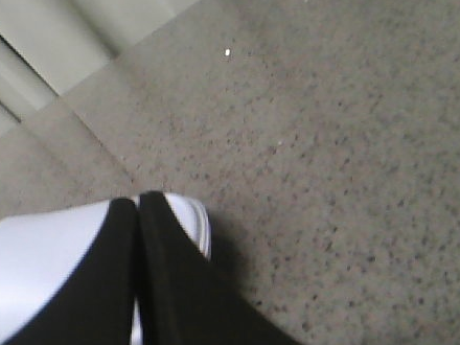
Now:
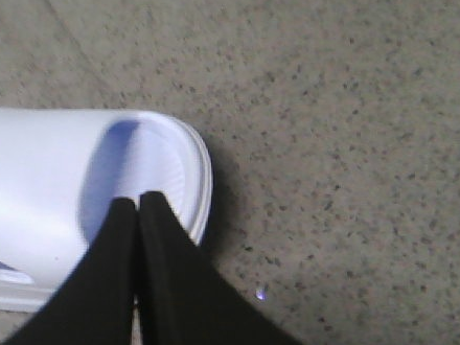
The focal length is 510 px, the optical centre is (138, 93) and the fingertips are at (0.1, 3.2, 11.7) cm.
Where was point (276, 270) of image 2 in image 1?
[284, 316]
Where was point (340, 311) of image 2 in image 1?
[345, 341]
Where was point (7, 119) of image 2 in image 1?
[35, 221]
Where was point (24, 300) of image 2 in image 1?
out of view
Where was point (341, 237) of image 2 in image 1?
[341, 272]
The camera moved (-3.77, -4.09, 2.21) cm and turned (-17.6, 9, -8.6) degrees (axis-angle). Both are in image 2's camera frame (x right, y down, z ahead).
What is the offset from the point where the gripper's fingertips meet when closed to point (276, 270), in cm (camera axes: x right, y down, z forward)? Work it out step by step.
Match in image 1: (284, 316)
Lens distortion: small
Corrected for the turn = (284, 316) rotated by (17.6, -9, 8.6) degrees = (172, 155)
Shift in y = 155 − 270 = -115 px
Pixels from centre = 155 − 93 = 62 px
Depth = (focal length × move down − pixels from centre × move ahead) ÷ shift = (510 × (-4.09) − 62 × 2.21) ÷ (-115) = (-2085.9 − 137.02) ÷ (-115) = -2222.92 ÷ (-115) = 19.3 cm
Right of the camera = (x − centre x) × depth ÷ focal length = (276 − 138) × 19.3 ÷ 510 = 5.2 cm
Down from the camera = (y − centre y) × depth ÷ focal length = (270 − 93) × 19.3 ÷ 510 = 6.7 cm
From the fingertips = (right, down, depth) − fingertips = (5.2, 6.7, 19.3) − (0.1, 3.2, 11.7) = (5.1, 3.5, 7.6) cm
Between the fingers? no
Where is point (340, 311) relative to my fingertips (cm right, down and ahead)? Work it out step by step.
Match in image 1: (345, 341)
Lens distortion: small
Corrected for the turn = (345, 341) rotated by (17.6, -9, 8.6) degrees = (219, 180)
Shift in y = 180 − 311 = -131 px
Pixels from centre = 180 − 93 = 87 px
Depth = (focal length × move down − pixels from centre × move ahead) ÷ shift = (510 × (-4.09) − 87 × 2.21) ÷ (-131) = (-2085.9 − 192.27) ÷ (-131) = -2278.17 ÷ (-131) = 17.4 cm
Right of the camera ≈ 6.8 cm
Down from the camera ≈ 7.3 cm
From the fingertips = (right, down, depth) − fingertips = (6.8, 7.3, 17.4) − (0.1, 3.2, 11.7) = (6.7, 4.1, 5.7) cm
Between the fingers? no
